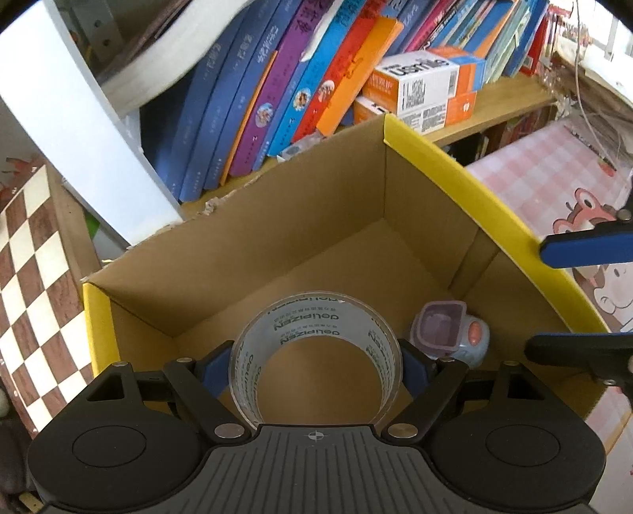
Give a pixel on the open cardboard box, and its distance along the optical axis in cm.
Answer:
(455, 174), 15.1 cm
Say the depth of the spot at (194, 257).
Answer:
~18.6 cm
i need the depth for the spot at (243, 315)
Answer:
~25.0 cm
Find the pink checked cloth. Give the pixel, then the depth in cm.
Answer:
(554, 170), 28.8 cm
